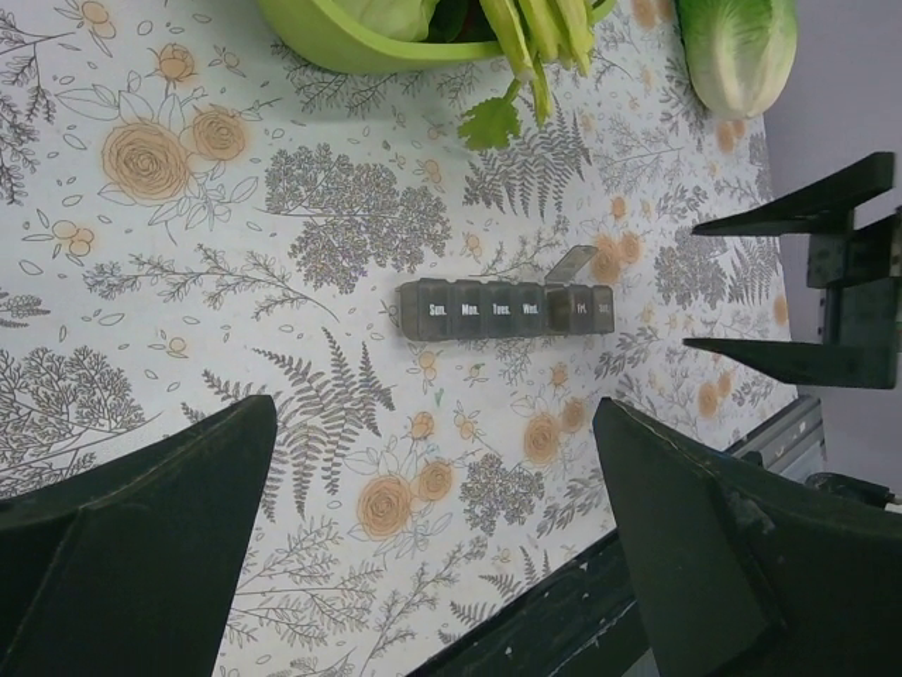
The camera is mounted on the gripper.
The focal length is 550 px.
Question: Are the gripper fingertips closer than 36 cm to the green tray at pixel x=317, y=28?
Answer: yes

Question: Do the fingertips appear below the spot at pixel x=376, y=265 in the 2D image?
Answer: yes

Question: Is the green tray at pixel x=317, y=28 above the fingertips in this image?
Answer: yes

